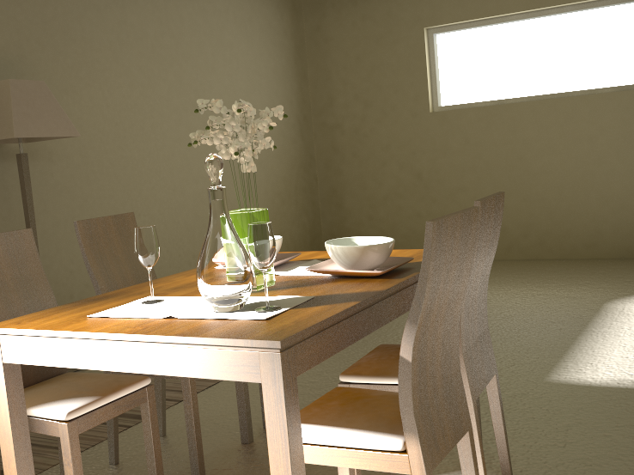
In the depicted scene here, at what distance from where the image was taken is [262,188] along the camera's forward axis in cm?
748

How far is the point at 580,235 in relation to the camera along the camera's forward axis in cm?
720

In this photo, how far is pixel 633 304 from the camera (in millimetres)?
5195

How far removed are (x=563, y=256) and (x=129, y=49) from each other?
14.4ft

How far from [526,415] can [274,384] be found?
6.30ft

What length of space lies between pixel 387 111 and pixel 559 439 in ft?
17.7

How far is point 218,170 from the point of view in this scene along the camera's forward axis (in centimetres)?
203

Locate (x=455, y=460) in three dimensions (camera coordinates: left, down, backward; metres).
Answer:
(-0.53, 0.85, -2.89)

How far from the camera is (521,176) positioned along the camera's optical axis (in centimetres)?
739

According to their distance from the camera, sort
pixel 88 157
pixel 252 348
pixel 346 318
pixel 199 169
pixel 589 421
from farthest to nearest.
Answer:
pixel 199 169, pixel 88 157, pixel 589 421, pixel 346 318, pixel 252 348

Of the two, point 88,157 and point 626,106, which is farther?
point 626,106

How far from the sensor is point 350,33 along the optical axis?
8.05 m

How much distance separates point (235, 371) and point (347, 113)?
261 inches

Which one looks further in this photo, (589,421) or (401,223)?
(401,223)

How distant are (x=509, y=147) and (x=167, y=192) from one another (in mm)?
3349

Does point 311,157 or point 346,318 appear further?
point 311,157

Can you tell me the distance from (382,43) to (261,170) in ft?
6.14

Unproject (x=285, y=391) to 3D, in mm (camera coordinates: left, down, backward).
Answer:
(71, 346, -1714)

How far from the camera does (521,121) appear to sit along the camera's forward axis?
288 inches

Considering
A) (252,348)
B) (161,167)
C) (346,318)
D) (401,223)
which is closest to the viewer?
(252,348)

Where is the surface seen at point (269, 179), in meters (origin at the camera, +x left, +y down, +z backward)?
(0.47, -0.57, -7.59)

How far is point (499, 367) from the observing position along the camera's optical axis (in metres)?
4.03

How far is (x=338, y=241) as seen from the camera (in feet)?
8.58
